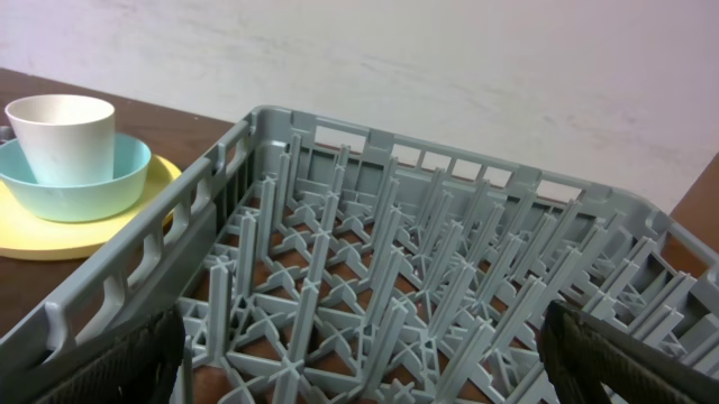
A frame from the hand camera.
Is 'go left' good advice for getting the gripper to the white cup at pixel 71,135, judging by the camera view?
A) no
B) yes
Answer:
B)
Suppose the image were accidentally flipped top-to-bottom. On which side of centre would the light blue bowl at pixel 75,202 then be, left or right?
A) left
B) right
Answer:
A)
